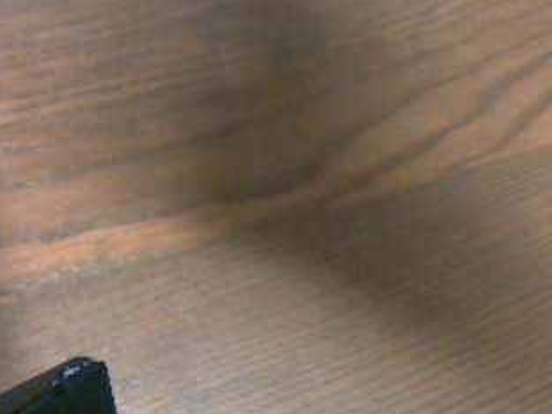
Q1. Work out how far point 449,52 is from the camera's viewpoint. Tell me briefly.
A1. Point 449,52 sits about 303 mm away.

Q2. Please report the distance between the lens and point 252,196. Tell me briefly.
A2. Somewhere near 278 mm.

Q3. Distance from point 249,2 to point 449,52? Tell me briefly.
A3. 110 mm

